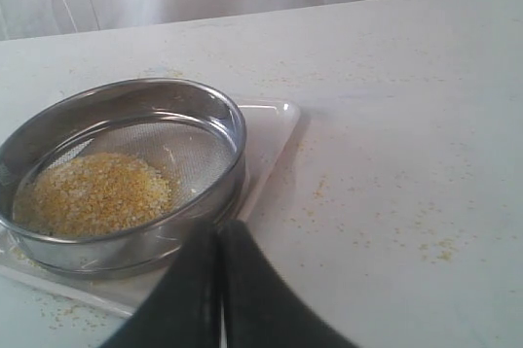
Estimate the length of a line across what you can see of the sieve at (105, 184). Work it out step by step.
True span ≈ 19.7 cm
Edges: (19, 247), (227, 97)
Span in pixels = √((227 - 19)² + (247 - 97)²) = 256 px
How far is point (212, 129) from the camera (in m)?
0.447
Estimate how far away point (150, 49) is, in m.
0.677
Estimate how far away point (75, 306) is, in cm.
32.6
